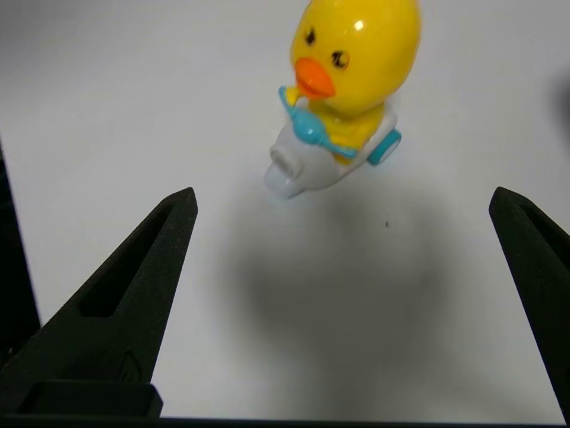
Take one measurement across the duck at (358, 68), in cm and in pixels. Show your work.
Real size ≈ 5.1 cm
Edge pixels: (290, 51), (406, 80)
Size in the image = √((406 - 290)² + (80 - 51)²) = 120 px
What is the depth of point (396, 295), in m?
0.231
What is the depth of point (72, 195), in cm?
23.0
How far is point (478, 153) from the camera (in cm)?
28.0
